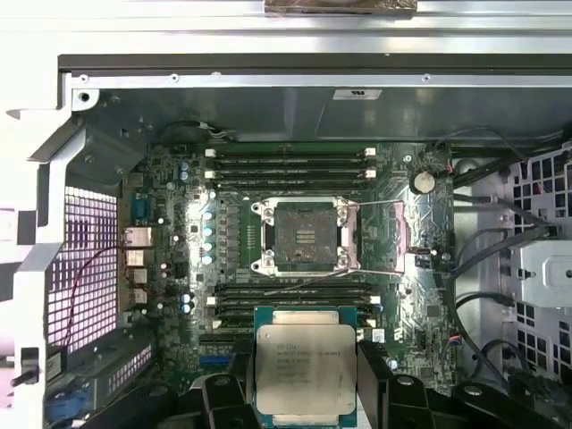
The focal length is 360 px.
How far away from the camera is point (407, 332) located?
336mm

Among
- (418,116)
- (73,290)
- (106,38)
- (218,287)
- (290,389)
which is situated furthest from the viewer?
(106,38)

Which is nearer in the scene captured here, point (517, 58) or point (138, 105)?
point (517, 58)

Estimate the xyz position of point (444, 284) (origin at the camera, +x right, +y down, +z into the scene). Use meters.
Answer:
(0.154, 0.062, 0.338)

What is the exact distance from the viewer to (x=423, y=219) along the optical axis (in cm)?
34.1

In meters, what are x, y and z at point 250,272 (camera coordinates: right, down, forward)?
(-0.032, 0.050, 0.339)

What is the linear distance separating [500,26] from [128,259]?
1.450 ft

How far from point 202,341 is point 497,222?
312mm

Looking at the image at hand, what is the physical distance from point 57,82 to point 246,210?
0.608 feet

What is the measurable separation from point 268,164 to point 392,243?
14.2 centimetres

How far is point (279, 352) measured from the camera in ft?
0.501

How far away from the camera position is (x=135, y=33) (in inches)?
14.48

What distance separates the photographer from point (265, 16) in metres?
0.371

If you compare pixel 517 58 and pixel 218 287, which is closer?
pixel 517 58

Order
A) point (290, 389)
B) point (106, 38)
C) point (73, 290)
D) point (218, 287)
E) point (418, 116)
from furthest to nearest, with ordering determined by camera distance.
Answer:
point (106, 38) > point (218, 287) > point (418, 116) > point (73, 290) > point (290, 389)

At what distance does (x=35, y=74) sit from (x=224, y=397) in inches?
7.84

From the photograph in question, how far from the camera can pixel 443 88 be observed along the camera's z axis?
199 millimetres

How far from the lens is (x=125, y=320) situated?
1.011 feet

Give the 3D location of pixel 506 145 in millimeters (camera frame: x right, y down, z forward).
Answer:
(223, -75, 352)

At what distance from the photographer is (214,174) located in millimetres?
328

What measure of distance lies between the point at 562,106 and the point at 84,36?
0.436 m

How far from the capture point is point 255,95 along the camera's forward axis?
8.53 inches

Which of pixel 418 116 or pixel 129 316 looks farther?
pixel 129 316
